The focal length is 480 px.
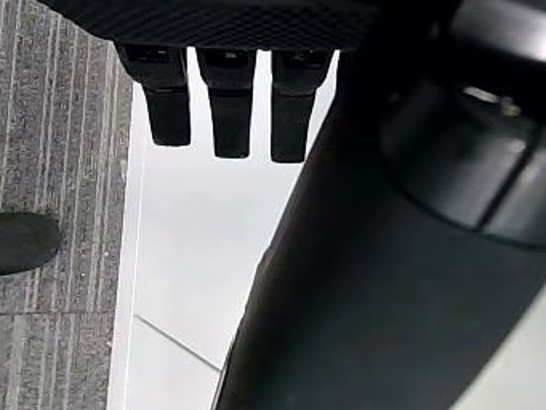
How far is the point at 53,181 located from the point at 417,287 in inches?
23.40

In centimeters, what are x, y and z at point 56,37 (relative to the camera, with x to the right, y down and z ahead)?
(-26.5, -20.6, 57.9)

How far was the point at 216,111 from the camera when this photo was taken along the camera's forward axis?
0.149 meters

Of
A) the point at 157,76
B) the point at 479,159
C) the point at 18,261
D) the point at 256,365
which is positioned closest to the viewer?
the point at 479,159

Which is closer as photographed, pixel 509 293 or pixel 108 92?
pixel 509 293

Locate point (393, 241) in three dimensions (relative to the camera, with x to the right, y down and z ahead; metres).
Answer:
(0.011, 0.003, 0.044)

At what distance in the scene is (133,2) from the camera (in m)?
0.062

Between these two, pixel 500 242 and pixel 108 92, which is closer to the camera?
pixel 500 242

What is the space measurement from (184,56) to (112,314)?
20.96 inches

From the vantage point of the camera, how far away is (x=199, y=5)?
0.208 ft

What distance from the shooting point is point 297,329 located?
0.175 ft

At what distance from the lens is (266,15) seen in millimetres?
65

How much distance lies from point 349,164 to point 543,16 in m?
0.021

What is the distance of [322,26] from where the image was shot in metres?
0.067

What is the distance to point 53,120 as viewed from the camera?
1.881 feet

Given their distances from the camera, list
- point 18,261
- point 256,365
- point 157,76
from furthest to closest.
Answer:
1. point 18,261
2. point 157,76
3. point 256,365

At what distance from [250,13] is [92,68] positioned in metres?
0.594

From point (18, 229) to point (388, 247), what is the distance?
22.31 inches

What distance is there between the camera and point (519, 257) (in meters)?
0.044

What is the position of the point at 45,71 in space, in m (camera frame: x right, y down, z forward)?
(-0.275, -0.163, 0.572)

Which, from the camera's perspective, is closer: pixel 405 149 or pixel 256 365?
pixel 405 149

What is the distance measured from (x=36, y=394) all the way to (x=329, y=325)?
60.8cm

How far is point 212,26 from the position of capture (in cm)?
7.0
